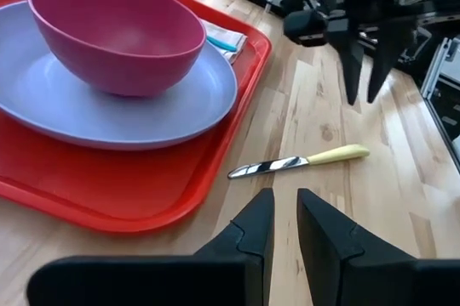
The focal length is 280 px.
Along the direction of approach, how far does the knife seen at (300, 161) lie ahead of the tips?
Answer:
21.6 cm.
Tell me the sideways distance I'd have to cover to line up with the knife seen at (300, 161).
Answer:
I'd say 3.4 cm right.
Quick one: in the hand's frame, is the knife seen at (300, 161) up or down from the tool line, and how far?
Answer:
Shift 6.7 cm down.
